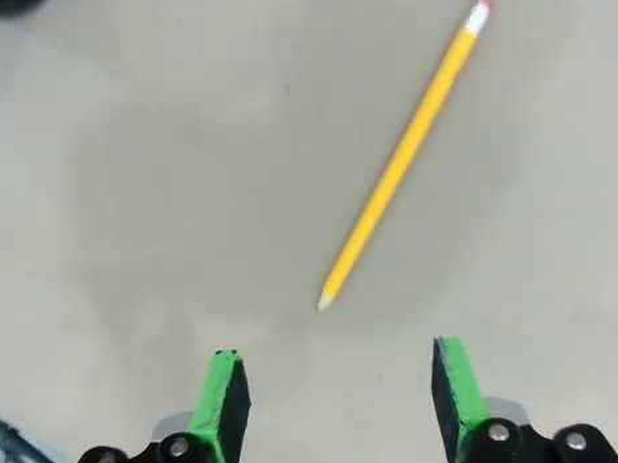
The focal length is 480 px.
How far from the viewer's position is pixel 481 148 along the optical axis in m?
0.215

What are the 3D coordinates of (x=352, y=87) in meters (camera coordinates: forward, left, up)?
(0.206, -0.019, 0.064)

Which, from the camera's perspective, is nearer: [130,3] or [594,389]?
[130,3]

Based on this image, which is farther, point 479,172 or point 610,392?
point 610,392

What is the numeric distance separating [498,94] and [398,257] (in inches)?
3.83

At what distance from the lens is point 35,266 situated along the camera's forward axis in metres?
0.266

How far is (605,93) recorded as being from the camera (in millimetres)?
194

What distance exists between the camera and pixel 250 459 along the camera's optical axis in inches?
13.78

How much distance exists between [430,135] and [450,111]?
1.5cm

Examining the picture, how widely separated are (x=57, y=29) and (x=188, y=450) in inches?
7.92

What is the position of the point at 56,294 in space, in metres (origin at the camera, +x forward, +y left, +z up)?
(0.276, 0.162, -0.038)

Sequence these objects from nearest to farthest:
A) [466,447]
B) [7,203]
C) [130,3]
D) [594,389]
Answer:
[466,447] → [130,3] → [7,203] → [594,389]

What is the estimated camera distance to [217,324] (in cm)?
27.8

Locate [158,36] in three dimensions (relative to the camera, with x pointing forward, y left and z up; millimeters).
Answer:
(198, 68, 88)

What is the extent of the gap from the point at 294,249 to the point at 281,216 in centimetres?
2.0

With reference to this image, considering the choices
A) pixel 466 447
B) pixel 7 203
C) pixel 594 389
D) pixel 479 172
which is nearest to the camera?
pixel 466 447

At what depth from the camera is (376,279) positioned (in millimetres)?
255

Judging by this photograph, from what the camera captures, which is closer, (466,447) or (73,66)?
(466,447)

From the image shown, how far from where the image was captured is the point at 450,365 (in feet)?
0.402

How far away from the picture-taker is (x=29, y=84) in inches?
8.24

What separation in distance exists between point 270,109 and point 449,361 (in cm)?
13.9

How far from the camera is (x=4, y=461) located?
0.636m

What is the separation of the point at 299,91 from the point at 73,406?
0.300 meters
